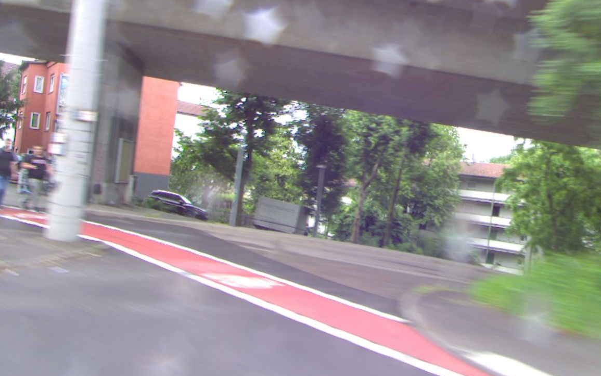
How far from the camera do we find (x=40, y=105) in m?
44.0

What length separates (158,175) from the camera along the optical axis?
4423 centimetres

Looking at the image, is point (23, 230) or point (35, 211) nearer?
point (23, 230)

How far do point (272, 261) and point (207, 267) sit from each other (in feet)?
9.86

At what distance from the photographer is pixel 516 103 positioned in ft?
74.6

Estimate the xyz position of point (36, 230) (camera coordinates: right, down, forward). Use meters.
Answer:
(-5.63, 0.90, 11.97)

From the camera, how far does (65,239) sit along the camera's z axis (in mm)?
10413

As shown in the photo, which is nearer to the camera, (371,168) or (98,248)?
(98,248)

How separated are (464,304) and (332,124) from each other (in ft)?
87.2

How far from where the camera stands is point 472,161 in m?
61.9

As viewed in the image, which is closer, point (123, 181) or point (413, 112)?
point (123, 181)

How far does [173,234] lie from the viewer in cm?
1530

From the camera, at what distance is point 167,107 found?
145 feet

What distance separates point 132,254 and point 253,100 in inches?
974

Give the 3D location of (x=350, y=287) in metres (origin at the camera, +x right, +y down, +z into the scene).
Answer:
(1.08, 2.03, 10.87)

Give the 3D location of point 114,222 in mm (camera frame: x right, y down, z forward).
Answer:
(-5418, 971, 16027)

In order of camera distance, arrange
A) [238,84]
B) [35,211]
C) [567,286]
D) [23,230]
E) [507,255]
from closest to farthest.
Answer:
1. [567,286]
2. [23,230]
3. [35,211]
4. [238,84]
5. [507,255]

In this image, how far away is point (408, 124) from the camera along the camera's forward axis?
36269 millimetres

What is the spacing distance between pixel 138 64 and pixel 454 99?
48.6 ft

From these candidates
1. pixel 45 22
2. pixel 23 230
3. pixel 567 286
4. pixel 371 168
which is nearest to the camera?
pixel 567 286

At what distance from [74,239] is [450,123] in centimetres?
2304

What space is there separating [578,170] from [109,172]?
30683 mm

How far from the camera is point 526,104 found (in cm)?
2262
